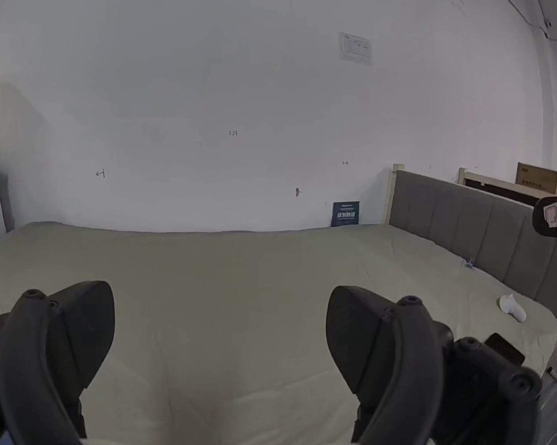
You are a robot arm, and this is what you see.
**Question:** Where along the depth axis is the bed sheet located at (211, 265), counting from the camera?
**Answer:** 34in

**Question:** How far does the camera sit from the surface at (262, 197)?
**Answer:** 49in

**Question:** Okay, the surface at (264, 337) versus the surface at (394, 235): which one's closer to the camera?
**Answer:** the surface at (264, 337)

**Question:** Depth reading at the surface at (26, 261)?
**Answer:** 22in

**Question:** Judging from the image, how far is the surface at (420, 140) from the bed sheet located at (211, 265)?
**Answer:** 58in

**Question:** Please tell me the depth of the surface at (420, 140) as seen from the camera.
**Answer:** 57in

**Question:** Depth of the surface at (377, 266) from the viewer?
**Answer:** 37in

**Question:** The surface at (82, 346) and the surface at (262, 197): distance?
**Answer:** 47in

